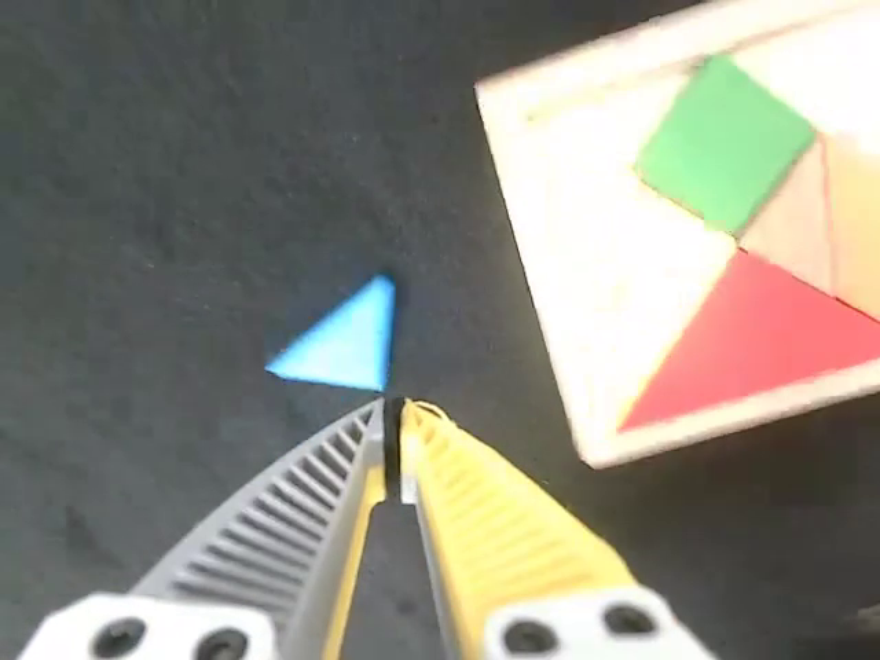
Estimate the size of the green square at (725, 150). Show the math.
True size ≈ 3.7 cm
Edges: (671, 108), (773, 188)
Size in the image = √((773 - 671)² + (188 - 108)²) = 130 px
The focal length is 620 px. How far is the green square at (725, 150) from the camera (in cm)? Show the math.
Depth = focal length × true size / size in the image = 620 × 3.7 / 130 = 17.6 cm
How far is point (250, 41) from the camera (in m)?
0.167
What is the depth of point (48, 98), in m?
0.173
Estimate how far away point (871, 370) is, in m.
0.194
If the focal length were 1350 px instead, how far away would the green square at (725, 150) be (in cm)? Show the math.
Depth = focal length × true size / size in the image = 1350 × 3.7 / 130 = 38.4 cm
